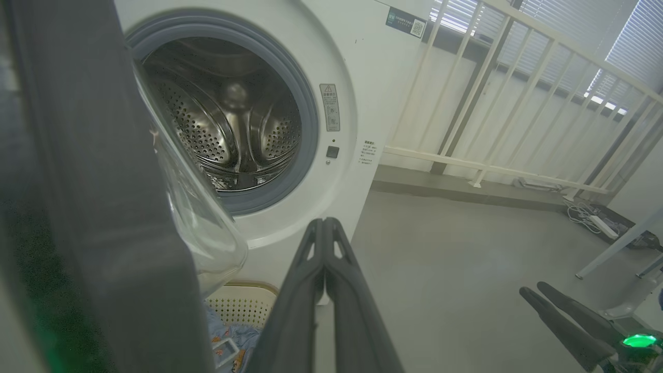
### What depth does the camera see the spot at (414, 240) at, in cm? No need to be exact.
Roughly 128 centimeters from the viewpoint.

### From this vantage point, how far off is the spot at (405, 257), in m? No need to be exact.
It's about 1.14 meters away.

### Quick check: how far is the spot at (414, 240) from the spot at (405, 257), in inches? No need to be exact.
Around 7 inches.

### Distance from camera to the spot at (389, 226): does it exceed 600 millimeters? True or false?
true

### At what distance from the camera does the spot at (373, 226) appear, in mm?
Somewhere near 1312 millimeters.

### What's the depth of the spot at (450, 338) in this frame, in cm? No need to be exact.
It's roughly 79 centimeters from the lens.

